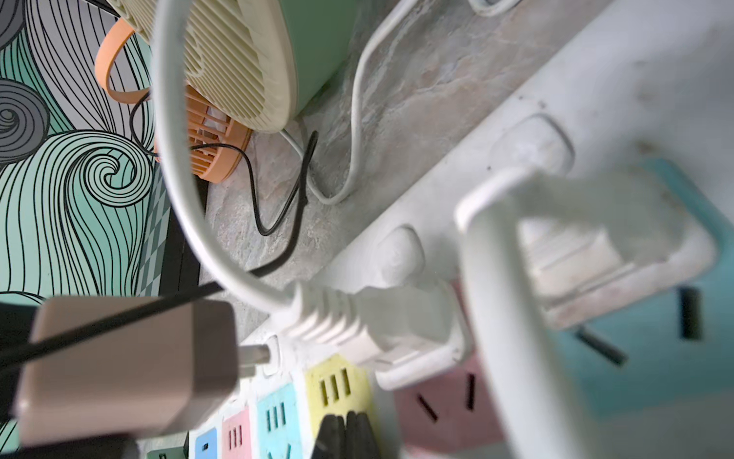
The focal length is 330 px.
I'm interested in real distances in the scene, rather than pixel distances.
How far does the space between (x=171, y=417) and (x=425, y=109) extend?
0.144 meters

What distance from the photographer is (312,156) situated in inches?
8.65

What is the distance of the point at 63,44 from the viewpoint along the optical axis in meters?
0.501

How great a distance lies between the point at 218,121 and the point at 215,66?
0.492 feet

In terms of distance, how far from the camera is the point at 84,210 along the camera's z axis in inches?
20.16

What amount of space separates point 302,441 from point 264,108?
15.7 centimetres

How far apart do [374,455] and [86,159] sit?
0.667m

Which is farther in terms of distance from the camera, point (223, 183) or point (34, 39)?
point (34, 39)

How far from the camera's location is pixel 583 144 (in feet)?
0.252

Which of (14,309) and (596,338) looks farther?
(14,309)

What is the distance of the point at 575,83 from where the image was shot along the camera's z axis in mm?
81

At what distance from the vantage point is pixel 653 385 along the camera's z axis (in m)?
0.064

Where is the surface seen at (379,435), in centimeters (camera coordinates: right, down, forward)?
(0.4, 6.3, 10.6)

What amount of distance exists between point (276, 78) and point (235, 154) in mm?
191

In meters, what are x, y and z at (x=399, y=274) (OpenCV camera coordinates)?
(0.011, 0.014, 0.111)

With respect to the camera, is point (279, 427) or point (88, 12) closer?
point (279, 427)

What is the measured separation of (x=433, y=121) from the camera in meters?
0.146

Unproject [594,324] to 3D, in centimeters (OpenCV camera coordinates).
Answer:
(4.8, 1.9, 7.4)

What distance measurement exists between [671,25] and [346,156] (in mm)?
142

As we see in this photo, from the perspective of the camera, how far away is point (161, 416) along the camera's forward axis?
85 mm

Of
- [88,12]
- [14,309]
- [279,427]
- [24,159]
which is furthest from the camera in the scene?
[88,12]

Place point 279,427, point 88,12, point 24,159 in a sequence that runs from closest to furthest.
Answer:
point 279,427 < point 24,159 < point 88,12

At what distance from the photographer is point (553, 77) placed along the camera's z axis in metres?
0.084
